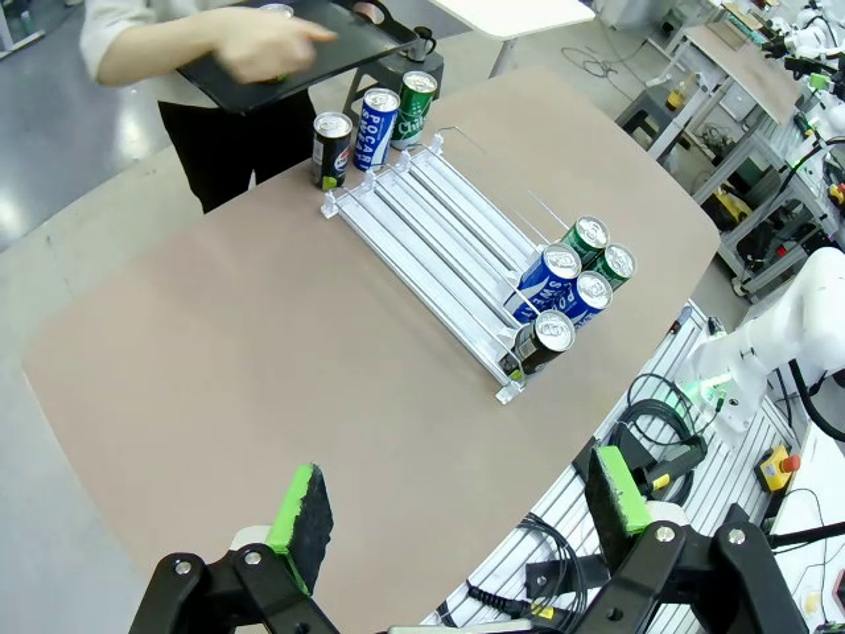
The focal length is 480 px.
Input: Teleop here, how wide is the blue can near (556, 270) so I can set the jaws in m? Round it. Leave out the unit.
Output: 0.05
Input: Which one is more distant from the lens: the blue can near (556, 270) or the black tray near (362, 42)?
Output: black tray
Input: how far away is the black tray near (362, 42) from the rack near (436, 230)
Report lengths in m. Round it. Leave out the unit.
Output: 0.34
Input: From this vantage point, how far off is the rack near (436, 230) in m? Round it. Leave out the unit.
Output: 0.70
